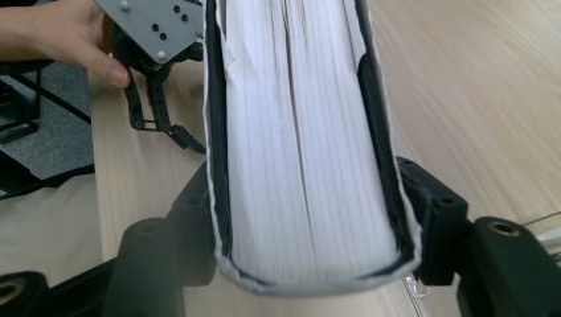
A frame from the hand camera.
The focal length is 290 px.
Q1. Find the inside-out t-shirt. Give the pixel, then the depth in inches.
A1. The camera can't see the inside-out t-shirt from here.

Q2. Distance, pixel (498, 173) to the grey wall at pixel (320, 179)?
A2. I can't spot any grey wall.

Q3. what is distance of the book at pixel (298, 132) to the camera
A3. Estimated at 3.8 inches.

